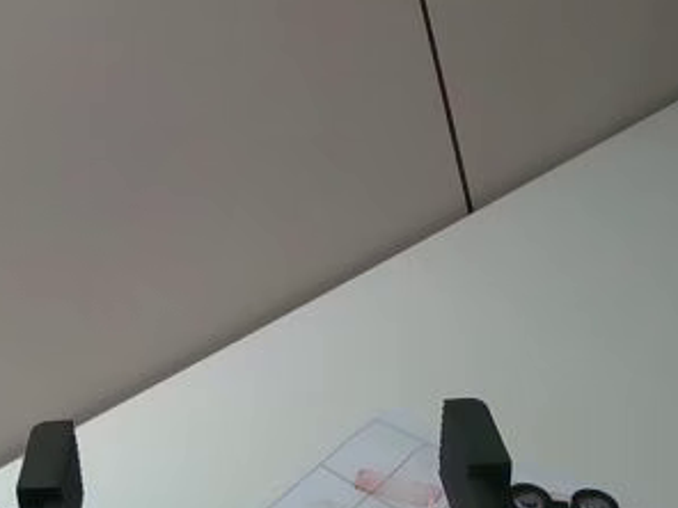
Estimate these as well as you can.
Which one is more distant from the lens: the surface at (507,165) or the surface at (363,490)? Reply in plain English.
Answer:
I think the surface at (507,165).
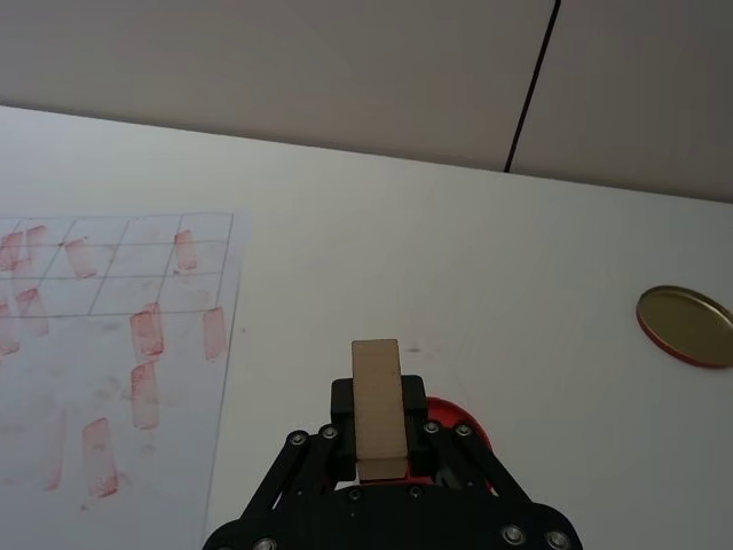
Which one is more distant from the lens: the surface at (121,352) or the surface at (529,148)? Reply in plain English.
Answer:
I think the surface at (529,148).
